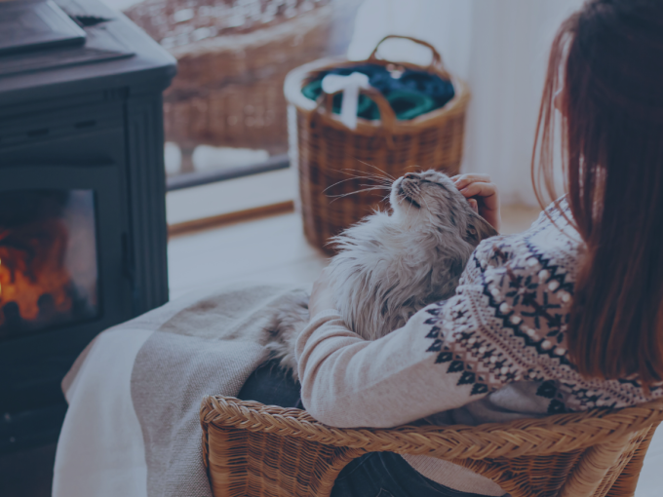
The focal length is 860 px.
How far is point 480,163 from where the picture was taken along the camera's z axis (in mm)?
2588

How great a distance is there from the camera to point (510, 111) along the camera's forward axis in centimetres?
251

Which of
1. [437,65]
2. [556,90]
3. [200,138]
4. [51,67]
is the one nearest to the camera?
[556,90]

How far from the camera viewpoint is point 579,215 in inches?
33.0

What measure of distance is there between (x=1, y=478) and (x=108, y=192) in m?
0.60

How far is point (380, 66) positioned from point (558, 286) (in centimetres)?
160

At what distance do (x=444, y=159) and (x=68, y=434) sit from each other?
131 cm

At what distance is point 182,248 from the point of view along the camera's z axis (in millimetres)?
2388

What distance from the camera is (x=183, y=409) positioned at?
1.20m

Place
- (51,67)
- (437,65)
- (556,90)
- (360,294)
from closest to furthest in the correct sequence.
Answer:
(556,90), (360,294), (51,67), (437,65)

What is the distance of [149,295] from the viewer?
1642 millimetres

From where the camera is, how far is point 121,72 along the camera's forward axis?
1.39 meters

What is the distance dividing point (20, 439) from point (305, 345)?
819mm

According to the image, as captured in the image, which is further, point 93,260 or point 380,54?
point 380,54

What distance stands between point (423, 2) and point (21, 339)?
4.87ft

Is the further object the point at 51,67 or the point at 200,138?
the point at 200,138

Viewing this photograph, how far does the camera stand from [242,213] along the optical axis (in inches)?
100

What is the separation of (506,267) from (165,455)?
588 mm

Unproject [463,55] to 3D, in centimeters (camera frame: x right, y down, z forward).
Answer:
(37, -54, 245)

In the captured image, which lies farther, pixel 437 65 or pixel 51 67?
pixel 437 65

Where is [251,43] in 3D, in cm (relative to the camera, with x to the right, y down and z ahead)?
(-25, -63, 265)

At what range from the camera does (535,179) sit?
3.51 ft

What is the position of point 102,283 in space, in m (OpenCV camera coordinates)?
(-0.43, 0.06, 1.59)
